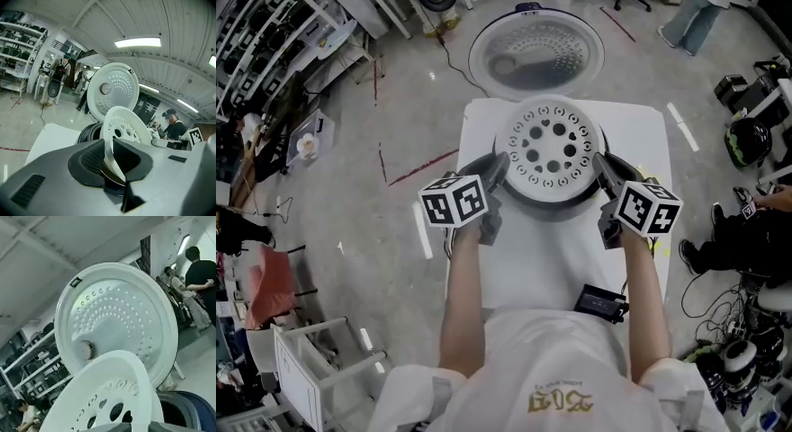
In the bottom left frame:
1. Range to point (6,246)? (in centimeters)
Roughly 192.5 centimeters.
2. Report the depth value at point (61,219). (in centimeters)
Estimated at 207.4 centimeters.
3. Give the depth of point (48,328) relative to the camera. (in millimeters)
3125 millimeters, roughly.
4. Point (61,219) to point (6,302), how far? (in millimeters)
Close to 1953 millimeters.
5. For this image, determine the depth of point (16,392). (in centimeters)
It's roughly 308.1 centimeters from the lens.
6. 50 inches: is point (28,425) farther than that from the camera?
yes
